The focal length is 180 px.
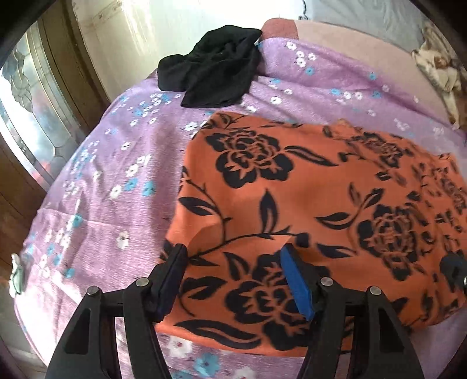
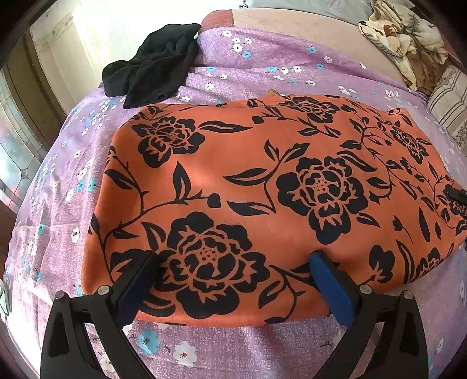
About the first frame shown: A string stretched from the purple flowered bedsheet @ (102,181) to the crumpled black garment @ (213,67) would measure 12 inches.
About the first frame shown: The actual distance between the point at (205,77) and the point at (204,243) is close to 14 inches.
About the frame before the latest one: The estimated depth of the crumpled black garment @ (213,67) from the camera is 12 inches.
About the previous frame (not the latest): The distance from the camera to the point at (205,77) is 12 inches.
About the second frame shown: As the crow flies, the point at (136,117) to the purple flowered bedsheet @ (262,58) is 15 inches.
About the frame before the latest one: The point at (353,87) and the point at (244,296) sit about 20 inches from each other.
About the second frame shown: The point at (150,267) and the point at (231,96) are 11 inches apart.
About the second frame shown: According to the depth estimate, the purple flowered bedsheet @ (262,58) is 14 inches from the camera.
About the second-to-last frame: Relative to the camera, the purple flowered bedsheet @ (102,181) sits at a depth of 9 inches.
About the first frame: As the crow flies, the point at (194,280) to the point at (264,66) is 19 inches.
